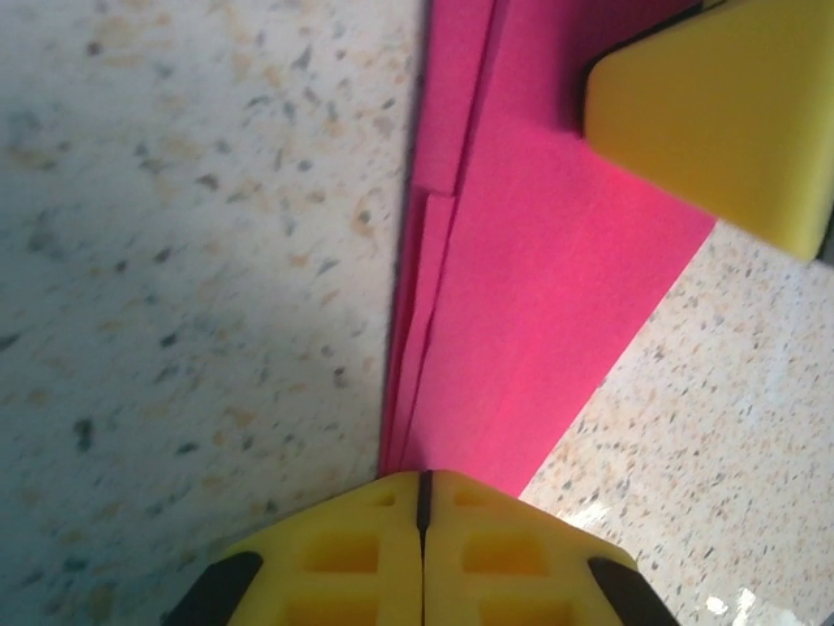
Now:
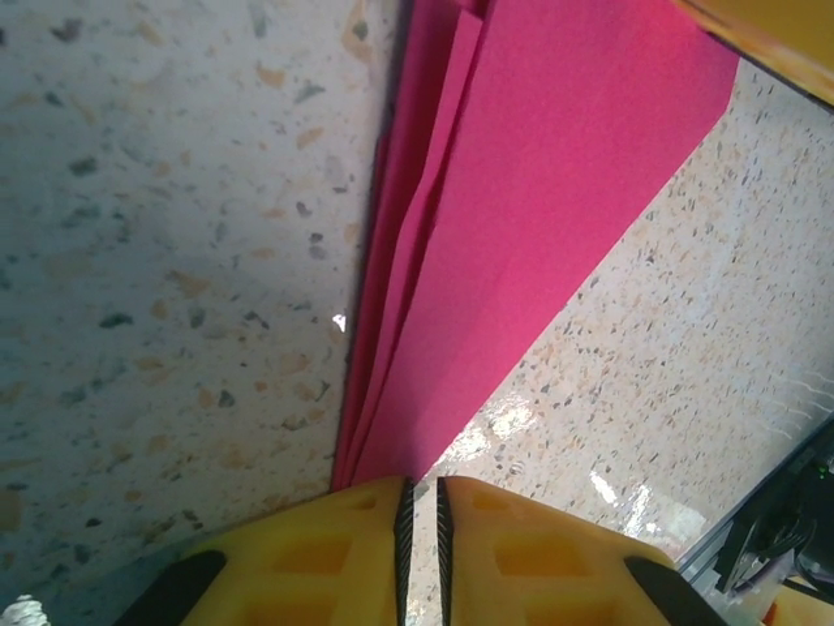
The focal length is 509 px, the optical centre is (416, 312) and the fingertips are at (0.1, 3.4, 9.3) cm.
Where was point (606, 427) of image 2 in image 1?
[643, 520]
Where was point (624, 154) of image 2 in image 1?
[615, 273]
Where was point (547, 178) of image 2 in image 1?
[539, 301]
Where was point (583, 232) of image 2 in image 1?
[584, 342]
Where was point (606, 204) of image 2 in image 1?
[604, 315]
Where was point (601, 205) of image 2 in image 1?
[599, 317]
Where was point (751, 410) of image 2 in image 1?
[823, 497]
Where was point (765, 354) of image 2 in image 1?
[823, 435]
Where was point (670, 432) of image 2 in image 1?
[722, 524]
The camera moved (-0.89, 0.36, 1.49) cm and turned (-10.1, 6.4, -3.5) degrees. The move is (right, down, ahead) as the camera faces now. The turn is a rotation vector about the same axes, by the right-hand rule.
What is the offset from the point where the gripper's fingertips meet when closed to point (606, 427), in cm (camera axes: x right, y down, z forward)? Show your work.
In image 1: (643, 520)
Lens distortion: small
Without the rotation = (643, 520) rotated by (10.1, -6.4, 3.5) degrees = (559, 426)
Disparity in x = 559 - 606 = -47 px
Pixels from centre = 559 - 416 = 143 px
Depth = (focal length * move right - pixels from centre * move ahead) / disparity = (509 * (-0.89) - 143 * 1.49) / (-47) = (-453.01 - 213.07) / (-47) = -666.08 / (-47) = 14.2 cm
Right of the camera = (x - centre x) * depth / focal length = (606 - 416) * 14.2 / 509 = 5.3 cm
Down from the camera = (y - centre y) * depth / focal length = (427 - 312) * 14.2 / 509 = 3.2 cm
Offset = (right, down, depth) - fingertips = (5.3, 3.2, 14.2) - (0.1, 3.4, 9.3) = (5.2, -0.2, 4.9) cm
Would closing now pinch that exact spot? no
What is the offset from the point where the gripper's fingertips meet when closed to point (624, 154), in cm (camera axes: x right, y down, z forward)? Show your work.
In image 1: (615, 273)
Lens distortion: small
Without the rotation = (615, 273) rotated by (10.1, -6.4, 3.5) degrees = (561, 194)
Disparity in x = 561 - 624 = -63 px
Pixels from centre = 561 - 416 = 145 px
Depth = (focal length * move right - pixels from centre * move ahead) / disparity = (509 * (-0.89) - 145 * 1.49) / (-63) = (-453.01 - 216.05) / (-63) = -669.06 / (-63) = 10.6 cm
Right of the camera = (x - centre x) * depth / focal length = (624 - 416) * 10.6 / 509 = 4.3 cm
Down from the camera = (y - centre y) * depth / focal length = (154 - 312) * 10.6 / 509 = -3.3 cm
Offset = (right, down, depth) - fingertips = (4.3, -3.3, 10.6) - (0.1, 3.4, 9.3) = (4.2, -6.7, 1.3) cm
Would closing now pinch that exact spot? no
